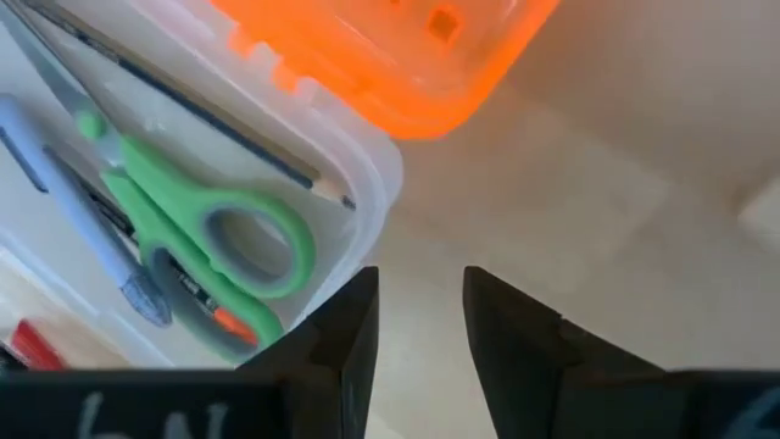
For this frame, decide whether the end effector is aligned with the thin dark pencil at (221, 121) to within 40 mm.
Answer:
no
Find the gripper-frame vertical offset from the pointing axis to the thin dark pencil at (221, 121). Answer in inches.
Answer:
It's 1.6 in up in the gripper's frame.
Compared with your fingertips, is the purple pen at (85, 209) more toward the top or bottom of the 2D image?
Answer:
The purple pen at (85, 209) is nearer the top of the 2D image than the fingertips.
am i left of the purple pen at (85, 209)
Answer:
no
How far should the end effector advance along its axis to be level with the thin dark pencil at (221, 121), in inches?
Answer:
About 1.8 in along the axis.
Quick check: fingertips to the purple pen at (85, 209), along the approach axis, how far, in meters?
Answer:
Close to 0.063 m.
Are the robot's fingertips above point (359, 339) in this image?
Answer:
Yes.
